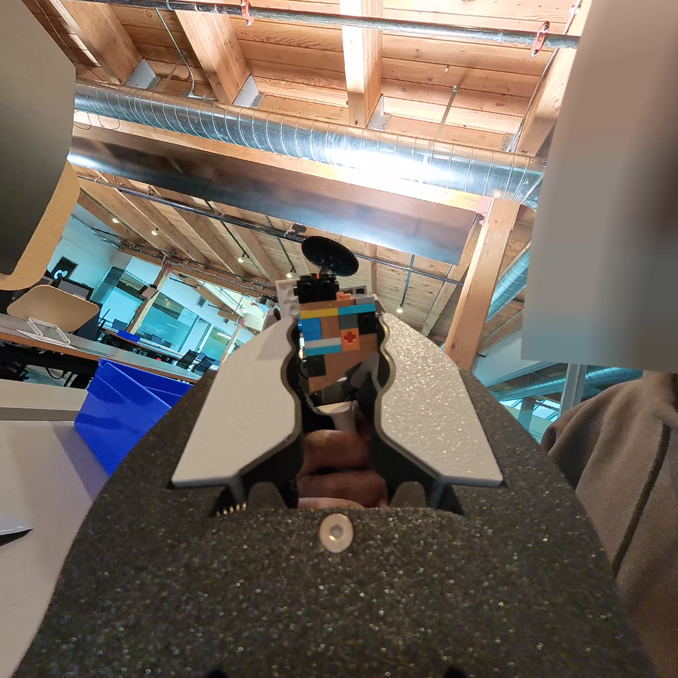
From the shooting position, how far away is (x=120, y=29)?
2603 mm

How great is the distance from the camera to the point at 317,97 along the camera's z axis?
2.53m

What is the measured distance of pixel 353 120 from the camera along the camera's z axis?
2.21 m

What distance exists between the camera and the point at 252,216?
4.77 metres

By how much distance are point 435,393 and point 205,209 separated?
17.893ft

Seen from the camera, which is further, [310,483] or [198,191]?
[198,191]

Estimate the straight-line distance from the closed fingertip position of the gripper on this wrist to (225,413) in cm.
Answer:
7.9

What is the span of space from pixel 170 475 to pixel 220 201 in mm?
3248

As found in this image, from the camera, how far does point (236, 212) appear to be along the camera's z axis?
15.482 ft

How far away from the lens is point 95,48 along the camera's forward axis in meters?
2.49

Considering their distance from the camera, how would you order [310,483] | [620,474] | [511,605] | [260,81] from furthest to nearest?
1. [260,81]
2. [620,474]
3. [310,483]
4. [511,605]

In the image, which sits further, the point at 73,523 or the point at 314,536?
the point at 73,523

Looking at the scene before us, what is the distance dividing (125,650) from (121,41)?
4.31 metres

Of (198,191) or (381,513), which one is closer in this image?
(381,513)

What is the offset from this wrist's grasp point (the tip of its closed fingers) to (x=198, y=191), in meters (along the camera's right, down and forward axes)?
(-1.389, -1.454, 2.680)

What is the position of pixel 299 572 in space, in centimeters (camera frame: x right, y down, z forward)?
(-0.6, 3.7, 4.5)

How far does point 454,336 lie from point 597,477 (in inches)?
66.93

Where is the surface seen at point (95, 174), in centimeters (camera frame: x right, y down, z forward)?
(-428.3, -288.1, 499.7)

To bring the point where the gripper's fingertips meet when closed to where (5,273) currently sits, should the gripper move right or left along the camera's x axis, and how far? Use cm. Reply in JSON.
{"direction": "left", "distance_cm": 45.9}

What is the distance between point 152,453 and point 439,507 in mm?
69

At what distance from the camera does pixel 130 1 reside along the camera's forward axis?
6.034 ft

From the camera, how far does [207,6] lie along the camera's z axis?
171.0 cm

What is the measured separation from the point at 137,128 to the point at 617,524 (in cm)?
425.5

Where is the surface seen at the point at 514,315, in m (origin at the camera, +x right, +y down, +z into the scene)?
(2.824, -0.384, 4.582)

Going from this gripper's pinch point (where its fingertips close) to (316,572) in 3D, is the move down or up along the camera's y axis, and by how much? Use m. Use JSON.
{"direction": "down", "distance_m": 0.047}

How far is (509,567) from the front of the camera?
46 millimetres

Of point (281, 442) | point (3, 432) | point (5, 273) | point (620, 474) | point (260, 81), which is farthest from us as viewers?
point (260, 81)
